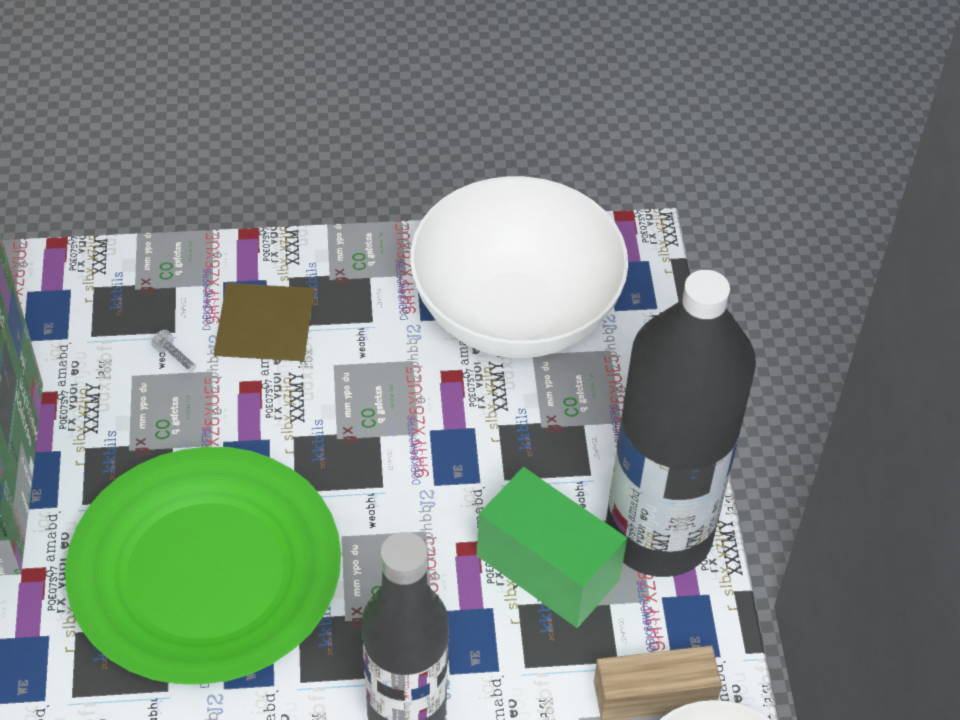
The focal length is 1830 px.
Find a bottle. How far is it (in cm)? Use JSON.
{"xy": [405, 637], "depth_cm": 123.6}
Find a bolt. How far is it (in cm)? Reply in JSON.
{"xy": [167, 345], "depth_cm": 155.9}
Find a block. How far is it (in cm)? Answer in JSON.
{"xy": [655, 682], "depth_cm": 135.1}
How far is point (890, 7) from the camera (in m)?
3.027
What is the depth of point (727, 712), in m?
1.350
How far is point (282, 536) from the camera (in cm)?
145.6
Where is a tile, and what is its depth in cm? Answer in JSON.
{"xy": [264, 322], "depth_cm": 158.6}
